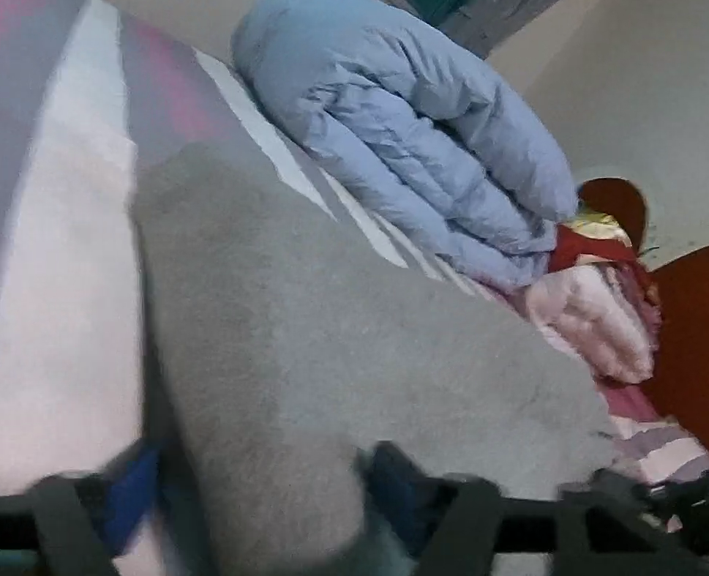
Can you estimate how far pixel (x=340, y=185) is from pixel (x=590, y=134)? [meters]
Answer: 1.341
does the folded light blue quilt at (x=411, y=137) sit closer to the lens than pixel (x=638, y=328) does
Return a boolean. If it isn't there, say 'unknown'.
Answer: True
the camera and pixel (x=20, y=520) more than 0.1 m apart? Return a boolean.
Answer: False
